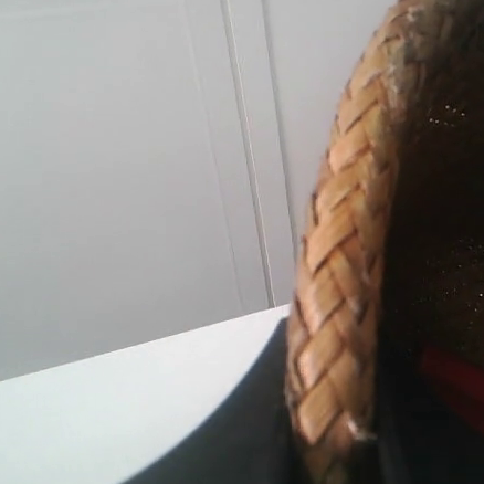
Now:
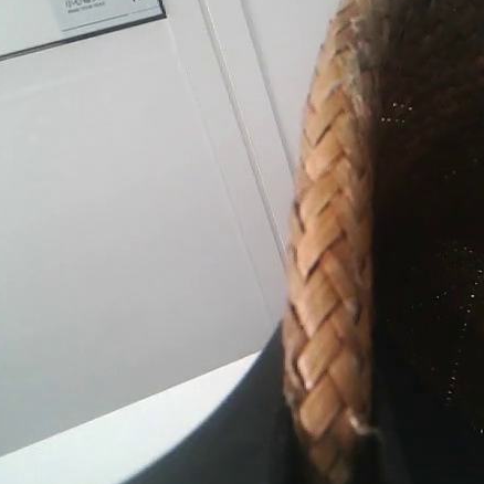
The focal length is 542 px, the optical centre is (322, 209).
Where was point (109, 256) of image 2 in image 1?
[92, 205]
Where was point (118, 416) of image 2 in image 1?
[93, 367]
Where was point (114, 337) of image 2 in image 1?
[84, 287]
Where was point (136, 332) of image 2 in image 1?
[108, 285]
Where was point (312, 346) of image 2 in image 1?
moved
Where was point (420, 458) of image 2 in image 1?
on the gripper
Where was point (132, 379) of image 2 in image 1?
[96, 332]
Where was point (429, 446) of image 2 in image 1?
on the gripper
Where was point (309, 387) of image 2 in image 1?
moved
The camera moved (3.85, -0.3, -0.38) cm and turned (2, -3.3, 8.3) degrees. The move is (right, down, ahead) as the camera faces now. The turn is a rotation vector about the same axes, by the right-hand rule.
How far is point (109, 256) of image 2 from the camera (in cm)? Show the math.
In image 1: (92, 205)
Lens distortion: small
With the camera's turn undone = (92, 205) rotated by (-2, 3.3, -8.3) degrees = (131, 254)
Shift in x = 131 - 109 = 22 px
Pixels from centre = 131 - 322 = -191 px
Depth = (focal length * move right - pixels from centre * move ahead) / shift = (542 * 3.85 - (-191) * (-0.38)) / 22 = (2086.7 - 72.58) / 22 = 2014.12 / 22 = 91.6 cm
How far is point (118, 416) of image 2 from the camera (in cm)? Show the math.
In image 1: (93, 367)
Lens distortion: small
With the camera's turn undone = (93, 367) rotated by (-2, 3.3, -8.3) degrees = (152, 413)
Shift in x = 152 - 118 = 34 px
Pixels from centre = 152 - 322 = -170 px
Depth = (focal length * move right - pixels from centre * move ahead) / shift = (542 * 3.85 - (-170) * (-0.38)) / 34 = (2086.7 - 64.6) / 34 = 2022.1 / 34 = 59.5 cm
